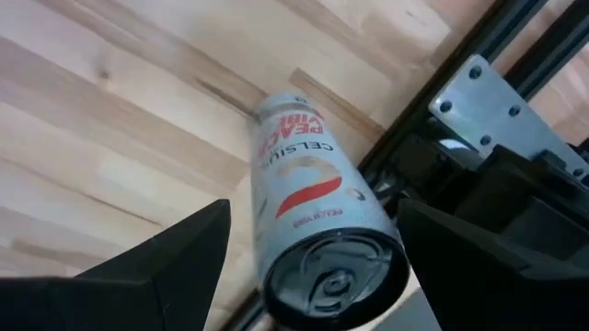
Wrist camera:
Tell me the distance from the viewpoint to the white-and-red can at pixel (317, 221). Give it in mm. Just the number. 100
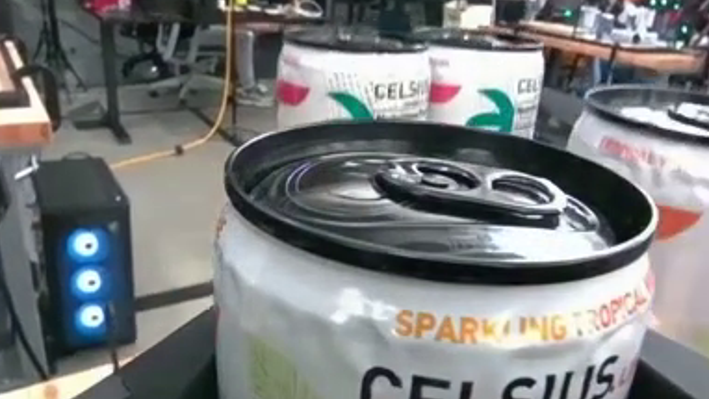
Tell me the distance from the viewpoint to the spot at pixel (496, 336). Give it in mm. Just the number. 60
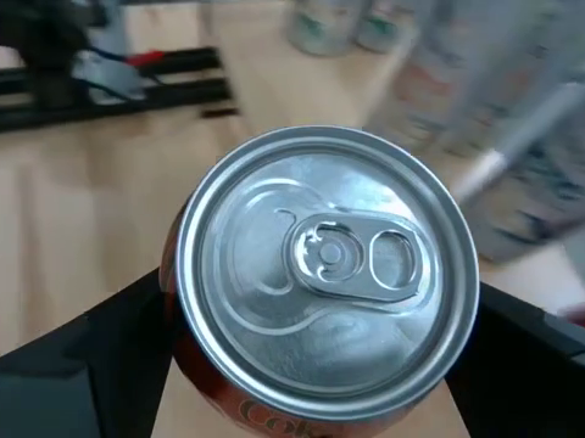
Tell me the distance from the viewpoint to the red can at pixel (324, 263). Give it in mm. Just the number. 69
